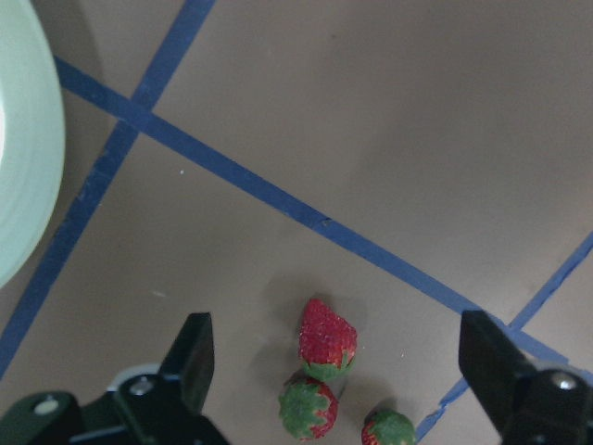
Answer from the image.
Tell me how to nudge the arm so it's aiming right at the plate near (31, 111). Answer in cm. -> Left by 11.4 centimetres, up by 7.8 centimetres.
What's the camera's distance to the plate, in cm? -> 16.3 centimetres.
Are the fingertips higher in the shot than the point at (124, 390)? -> Yes.
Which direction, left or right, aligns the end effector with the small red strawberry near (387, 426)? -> Right.
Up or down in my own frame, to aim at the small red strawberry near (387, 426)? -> Down.
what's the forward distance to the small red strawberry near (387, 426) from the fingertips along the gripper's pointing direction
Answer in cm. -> 7.4 centimetres.
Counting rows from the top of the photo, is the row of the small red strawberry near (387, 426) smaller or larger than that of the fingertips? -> Larger.
